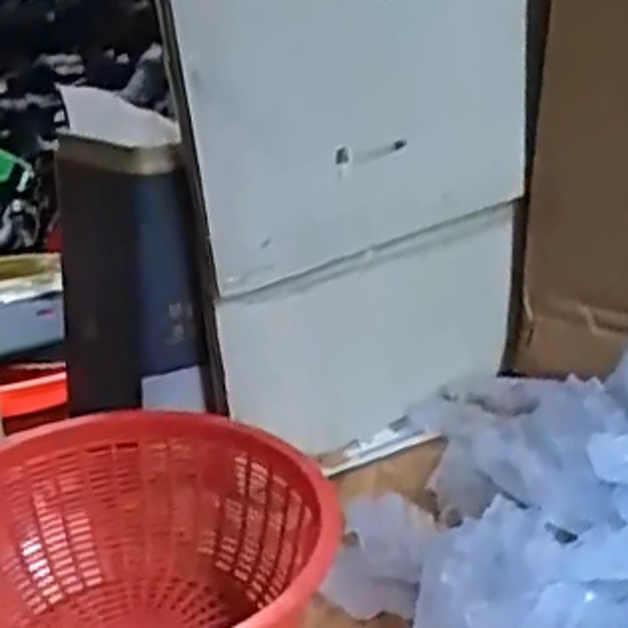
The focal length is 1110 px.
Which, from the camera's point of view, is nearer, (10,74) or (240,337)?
(240,337)

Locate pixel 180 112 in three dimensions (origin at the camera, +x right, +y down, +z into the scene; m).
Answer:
(-0.063, -0.095, 0.523)

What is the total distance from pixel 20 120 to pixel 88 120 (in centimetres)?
69.1

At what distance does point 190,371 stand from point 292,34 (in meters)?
0.180

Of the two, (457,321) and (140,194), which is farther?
(457,321)

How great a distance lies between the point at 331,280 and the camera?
2.002 ft

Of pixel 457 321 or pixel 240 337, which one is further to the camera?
pixel 457 321

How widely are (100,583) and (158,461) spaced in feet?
0.220

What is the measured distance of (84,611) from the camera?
537mm

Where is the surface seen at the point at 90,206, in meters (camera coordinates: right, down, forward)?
(-0.120, -0.058, 0.594)

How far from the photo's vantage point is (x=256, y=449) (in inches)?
20.80

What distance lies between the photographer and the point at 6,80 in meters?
1.384

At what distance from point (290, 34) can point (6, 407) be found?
286mm

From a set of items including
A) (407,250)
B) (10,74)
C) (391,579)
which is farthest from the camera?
(10,74)

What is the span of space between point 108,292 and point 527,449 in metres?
0.246

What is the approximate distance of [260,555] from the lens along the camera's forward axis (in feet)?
1.756

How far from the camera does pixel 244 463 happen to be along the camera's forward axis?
0.533 m

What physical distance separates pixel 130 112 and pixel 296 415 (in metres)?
0.191

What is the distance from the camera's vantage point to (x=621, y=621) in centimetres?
43.6

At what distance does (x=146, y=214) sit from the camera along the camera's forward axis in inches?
22.51

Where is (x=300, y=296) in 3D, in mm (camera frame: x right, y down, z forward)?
(-8, -10, 602)

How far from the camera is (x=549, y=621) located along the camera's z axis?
0.436 metres

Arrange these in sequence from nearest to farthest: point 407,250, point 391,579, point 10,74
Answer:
point 391,579 < point 407,250 < point 10,74
